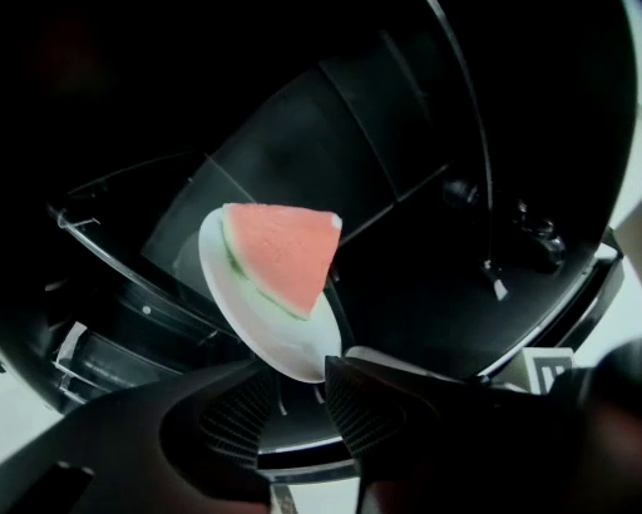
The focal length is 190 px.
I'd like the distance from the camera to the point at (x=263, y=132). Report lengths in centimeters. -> 25.4 centimeters
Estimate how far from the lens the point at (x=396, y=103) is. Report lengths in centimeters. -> 26.7 centimeters
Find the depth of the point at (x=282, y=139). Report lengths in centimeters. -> 26.8 centimeters
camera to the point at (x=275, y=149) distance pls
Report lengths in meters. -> 0.273 meters
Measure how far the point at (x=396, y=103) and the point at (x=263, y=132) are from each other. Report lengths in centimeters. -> 23.0 centimeters
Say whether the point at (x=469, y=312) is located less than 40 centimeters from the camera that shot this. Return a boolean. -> True
